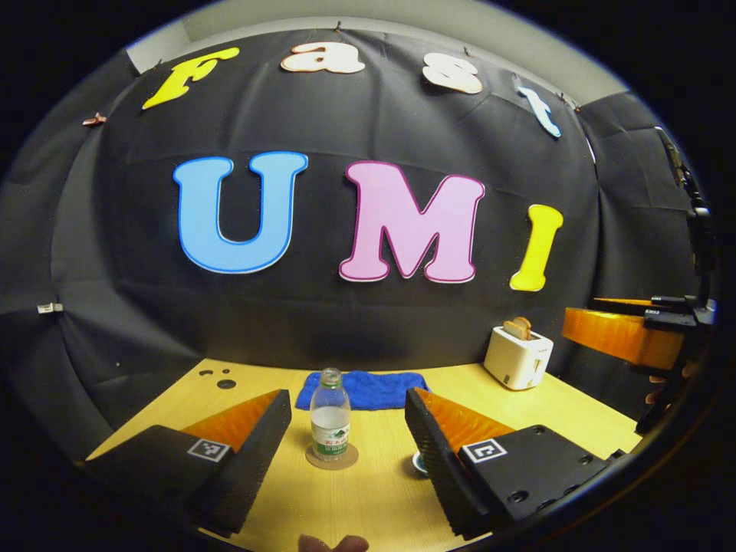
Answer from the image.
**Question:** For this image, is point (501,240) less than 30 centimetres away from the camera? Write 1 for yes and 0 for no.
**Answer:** 0

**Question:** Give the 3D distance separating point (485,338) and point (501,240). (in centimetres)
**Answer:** 32.4 centimetres

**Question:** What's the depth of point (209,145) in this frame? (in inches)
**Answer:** About 16.2 inches.

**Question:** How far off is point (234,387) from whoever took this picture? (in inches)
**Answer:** Maybe 22.0 inches.

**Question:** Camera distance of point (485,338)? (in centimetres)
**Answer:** Point (485,338) sits about 66.0 centimetres away.

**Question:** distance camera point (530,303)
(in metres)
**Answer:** 0.645 metres, roughly.

